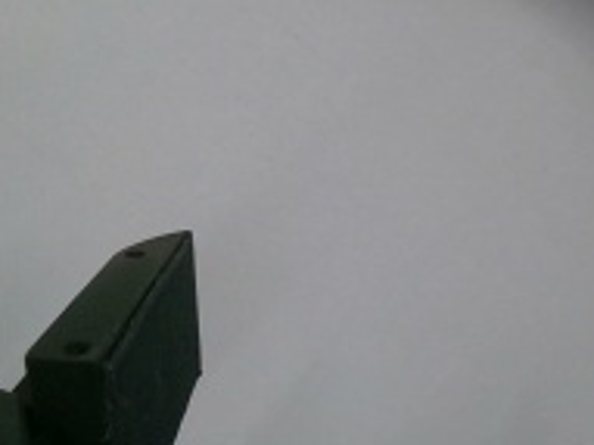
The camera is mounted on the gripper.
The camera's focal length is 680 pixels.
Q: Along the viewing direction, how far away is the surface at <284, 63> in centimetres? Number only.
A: 25.9
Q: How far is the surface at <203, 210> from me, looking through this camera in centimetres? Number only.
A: 21.5
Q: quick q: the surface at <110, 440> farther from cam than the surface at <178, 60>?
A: No.
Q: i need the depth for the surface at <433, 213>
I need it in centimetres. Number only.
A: 24.0
